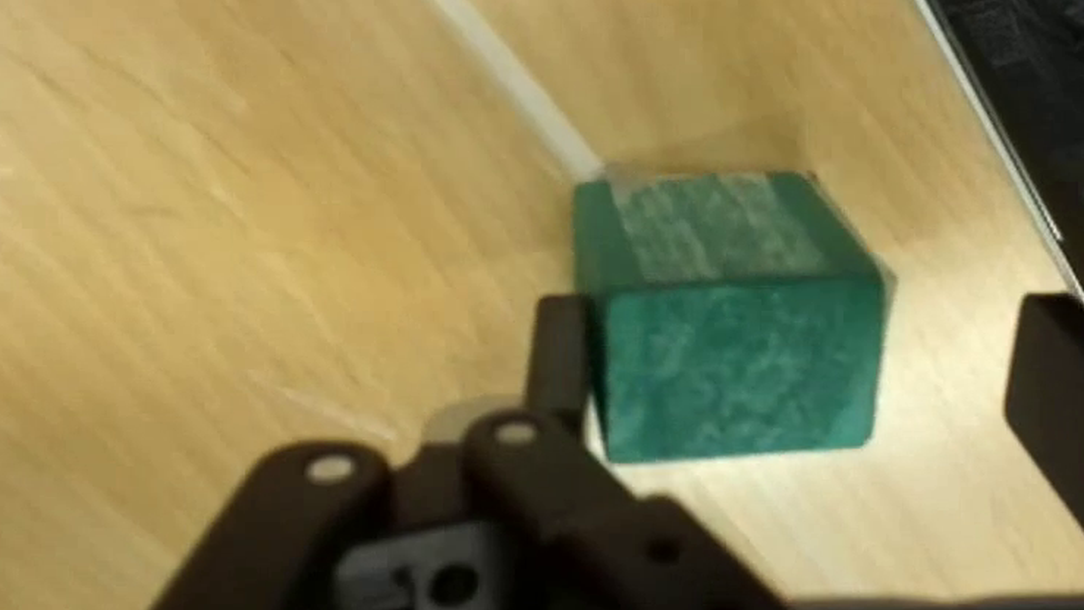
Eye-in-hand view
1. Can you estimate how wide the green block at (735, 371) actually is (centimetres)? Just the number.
4.0
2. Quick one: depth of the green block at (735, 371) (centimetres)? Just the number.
14.7
